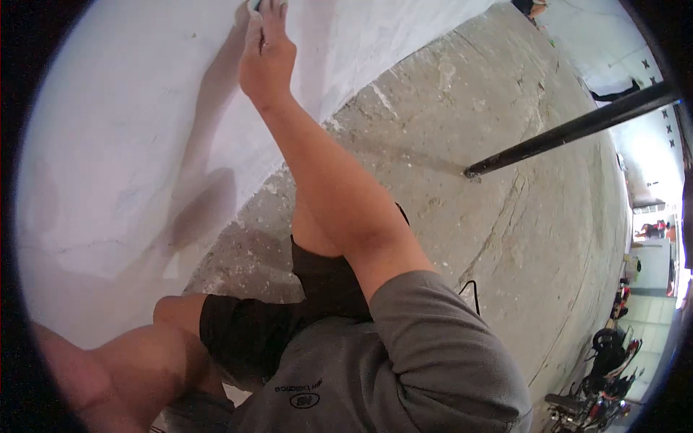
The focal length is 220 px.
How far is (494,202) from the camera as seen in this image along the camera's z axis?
0.906 m

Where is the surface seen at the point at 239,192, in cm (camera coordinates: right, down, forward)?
(-35.2, -8.1, 59.3)

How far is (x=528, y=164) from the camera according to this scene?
39.48 inches

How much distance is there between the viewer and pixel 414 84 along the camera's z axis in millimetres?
878

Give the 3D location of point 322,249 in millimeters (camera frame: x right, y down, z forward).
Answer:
(-52, 43, 316)

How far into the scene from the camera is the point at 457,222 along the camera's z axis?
2.790 feet

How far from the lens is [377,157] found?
2.661ft

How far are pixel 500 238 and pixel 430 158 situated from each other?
1.710 feet

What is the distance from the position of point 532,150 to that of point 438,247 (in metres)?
0.508

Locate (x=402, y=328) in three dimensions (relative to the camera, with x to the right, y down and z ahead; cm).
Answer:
(4.0, 9.8, 18.1)

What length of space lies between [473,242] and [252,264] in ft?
2.865

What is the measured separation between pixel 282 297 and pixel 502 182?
3.614 ft

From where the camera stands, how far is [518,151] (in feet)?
1.830

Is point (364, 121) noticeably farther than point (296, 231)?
Yes

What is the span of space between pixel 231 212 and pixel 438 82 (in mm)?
1088

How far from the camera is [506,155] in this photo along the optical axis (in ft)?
2.045

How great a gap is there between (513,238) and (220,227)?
1.273 m

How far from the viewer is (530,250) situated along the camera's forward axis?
0.930 metres

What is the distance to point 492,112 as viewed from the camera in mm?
975
